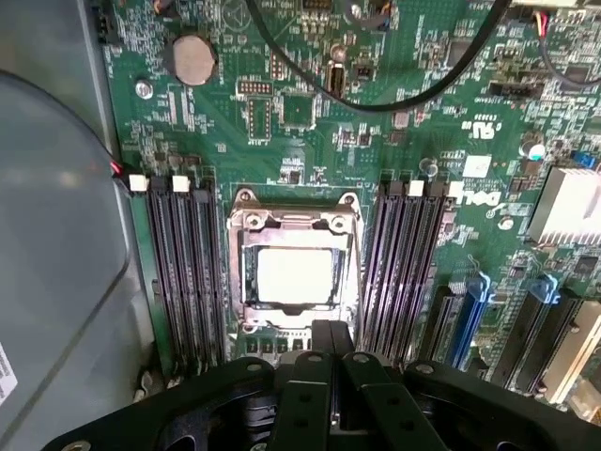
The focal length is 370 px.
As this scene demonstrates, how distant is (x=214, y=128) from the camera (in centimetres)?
18.3

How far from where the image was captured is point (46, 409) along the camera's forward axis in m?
0.14

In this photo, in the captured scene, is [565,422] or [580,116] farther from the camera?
[580,116]

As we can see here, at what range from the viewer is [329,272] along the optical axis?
0.22 meters

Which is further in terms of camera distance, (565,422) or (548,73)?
(548,73)

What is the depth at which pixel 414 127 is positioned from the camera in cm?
18.5

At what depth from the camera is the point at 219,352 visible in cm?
25.2

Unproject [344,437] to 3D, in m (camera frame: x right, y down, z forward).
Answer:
(0.009, 0.044, 0.078)

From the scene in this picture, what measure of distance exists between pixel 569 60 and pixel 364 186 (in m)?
0.11

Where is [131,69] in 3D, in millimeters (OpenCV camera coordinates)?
(-77, -74, 169)

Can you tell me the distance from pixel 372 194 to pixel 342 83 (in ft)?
0.21

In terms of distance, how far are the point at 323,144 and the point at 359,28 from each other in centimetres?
5.4

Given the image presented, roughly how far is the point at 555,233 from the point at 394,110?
4.73 inches

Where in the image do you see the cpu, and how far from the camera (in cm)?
(293, 276), 21.6 cm

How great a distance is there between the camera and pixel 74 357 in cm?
15.6

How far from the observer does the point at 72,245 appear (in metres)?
0.15

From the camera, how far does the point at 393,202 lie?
188 mm

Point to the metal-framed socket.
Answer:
[246,226]

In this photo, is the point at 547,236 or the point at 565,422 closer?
the point at 565,422
